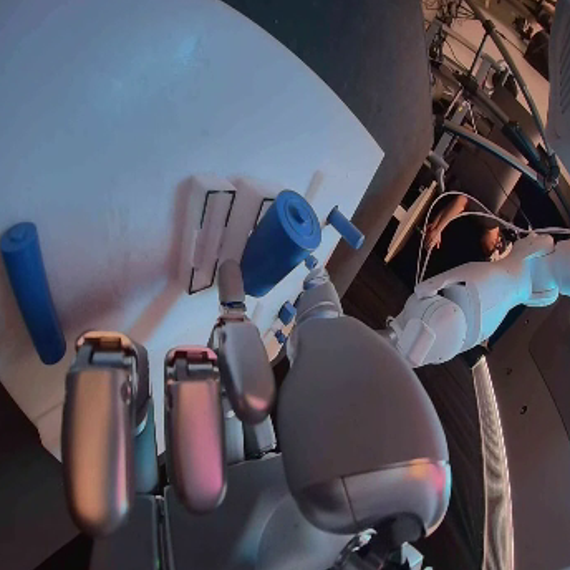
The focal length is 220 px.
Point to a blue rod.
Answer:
(32,290)

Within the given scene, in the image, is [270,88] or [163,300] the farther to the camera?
[163,300]

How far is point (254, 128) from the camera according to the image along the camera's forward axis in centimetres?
11.5

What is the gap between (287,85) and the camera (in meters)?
0.114

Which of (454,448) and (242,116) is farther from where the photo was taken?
(454,448)

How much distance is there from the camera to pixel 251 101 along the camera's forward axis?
104mm

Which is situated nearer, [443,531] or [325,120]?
[325,120]

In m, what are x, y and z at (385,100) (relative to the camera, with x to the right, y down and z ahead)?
(0.110, -0.167, 0.208)

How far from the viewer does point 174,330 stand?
15.3cm

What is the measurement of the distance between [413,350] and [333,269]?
0.664 feet

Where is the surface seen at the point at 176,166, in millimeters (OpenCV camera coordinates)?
(-49, -45, 92)

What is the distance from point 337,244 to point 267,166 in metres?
0.240

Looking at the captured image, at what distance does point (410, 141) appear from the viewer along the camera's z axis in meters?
0.362

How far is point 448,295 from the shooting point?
0.305 m

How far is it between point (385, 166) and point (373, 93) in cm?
16.2

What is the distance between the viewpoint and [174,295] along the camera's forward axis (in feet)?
0.445

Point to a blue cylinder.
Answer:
(280, 244)

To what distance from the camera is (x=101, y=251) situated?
0.081 m

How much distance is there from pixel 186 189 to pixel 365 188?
26.9 centimetres
